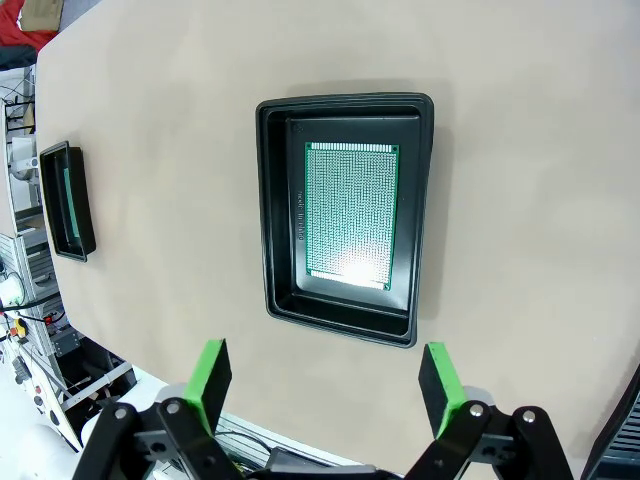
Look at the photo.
the surface at (x=36, y=248) camera depth (cm) ... 169
the surface at (x=305, y=166) range from camera (cm) ... 30
closer: the surface at (x=451, y=217) or the surface at (x=26, y=110) ... surface at (x=451, y=217)
line length the surface at (x=451, y=217) to the surface at (x=375, y=277) (cm) ... 8
estimated 3D distance, the surface at (x=305, y=166) to the surface at (x=248, y=306) (cm) ... 17
